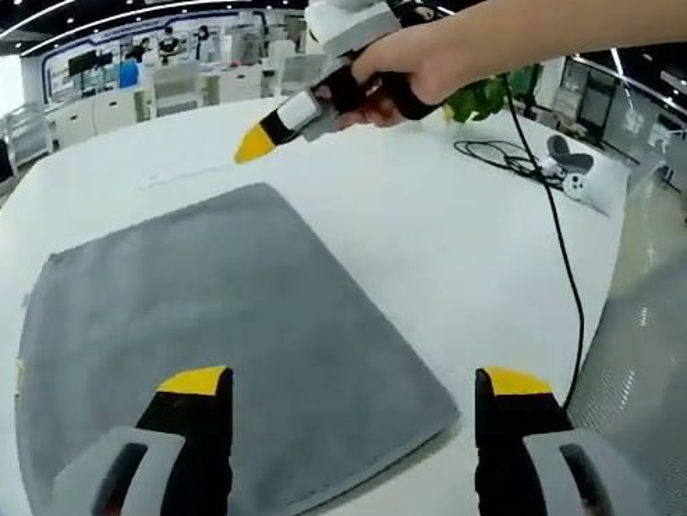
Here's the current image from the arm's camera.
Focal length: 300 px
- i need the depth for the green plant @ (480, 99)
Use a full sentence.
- The z-distance from the camera to the green plant @ (480, 99) is 0.591 metres.
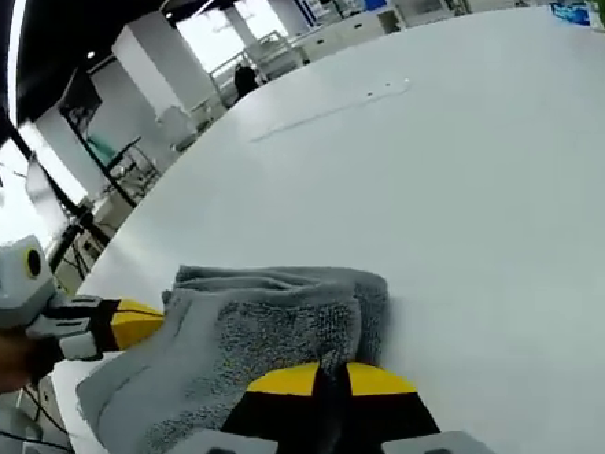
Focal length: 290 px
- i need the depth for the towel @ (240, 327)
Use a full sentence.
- The z-distance from the camera to the towel @ (240, 327) is 0.142 metres.
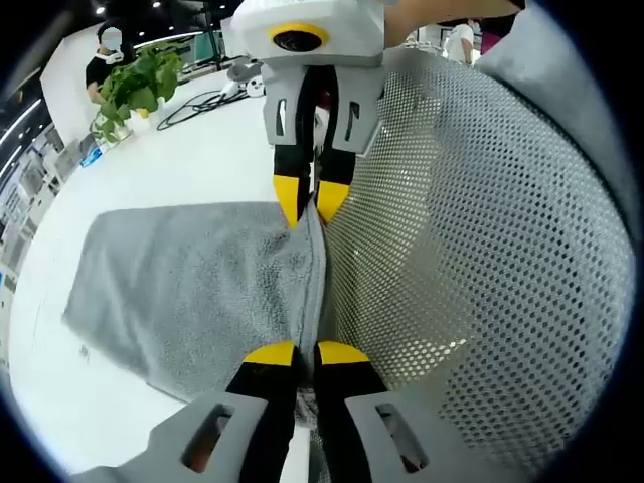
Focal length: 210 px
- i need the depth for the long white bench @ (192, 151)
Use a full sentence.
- The z-distance from the camera to the long white bench @ (192, 151) is 0.310 metres.
